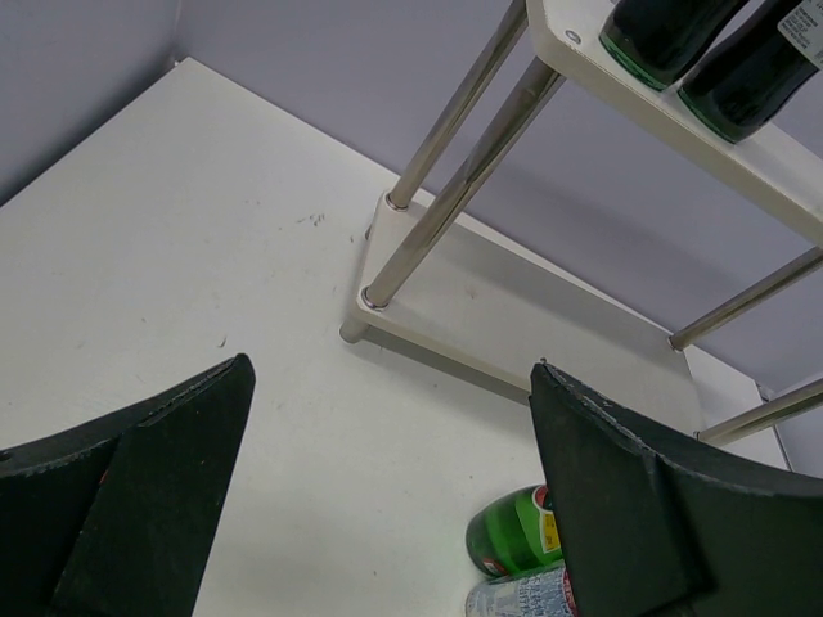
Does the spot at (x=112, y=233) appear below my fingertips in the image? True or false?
False.
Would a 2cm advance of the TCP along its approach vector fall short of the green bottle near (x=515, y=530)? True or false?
True.
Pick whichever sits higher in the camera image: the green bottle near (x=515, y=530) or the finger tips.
The finger tips.
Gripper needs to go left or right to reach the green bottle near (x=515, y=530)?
Right.
